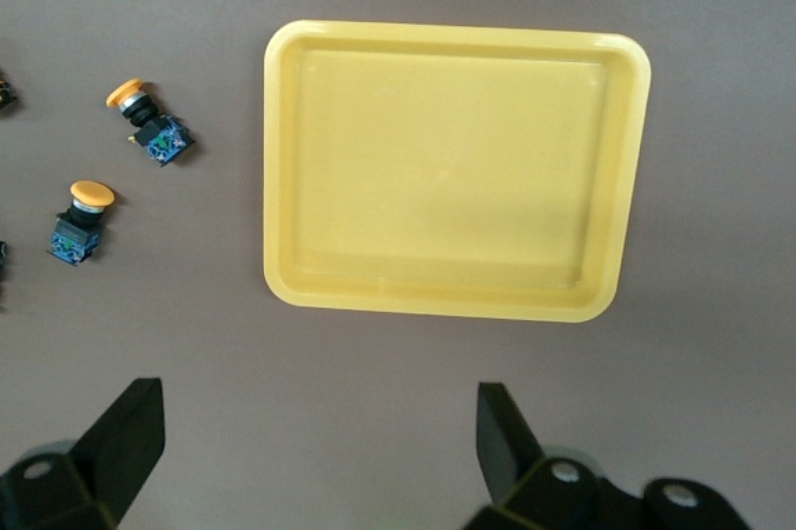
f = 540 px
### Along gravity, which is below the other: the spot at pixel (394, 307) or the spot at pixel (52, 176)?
the spot at pixel (52, 176)

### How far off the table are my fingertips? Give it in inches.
14.1 inches

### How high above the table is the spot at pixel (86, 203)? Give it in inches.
1.1 inches

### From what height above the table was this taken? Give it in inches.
19.8 inches

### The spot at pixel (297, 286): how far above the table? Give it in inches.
0.7 inches

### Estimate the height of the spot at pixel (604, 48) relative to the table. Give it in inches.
0.9 inches

